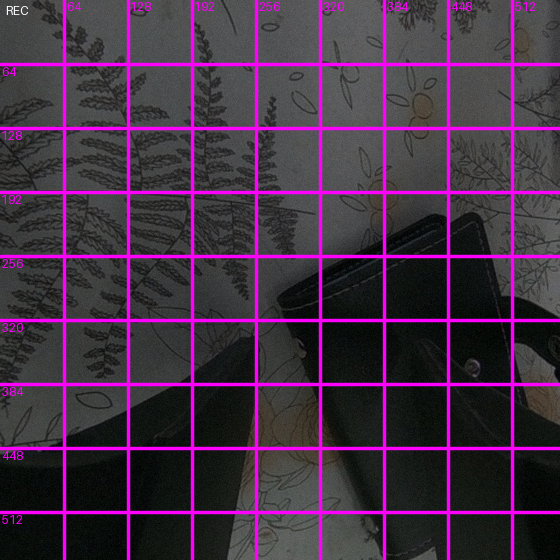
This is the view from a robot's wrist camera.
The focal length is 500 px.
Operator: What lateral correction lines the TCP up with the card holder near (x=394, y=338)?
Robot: Right 1.9 cm.
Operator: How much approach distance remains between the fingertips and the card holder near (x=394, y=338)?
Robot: Approx. 0.8 cm.
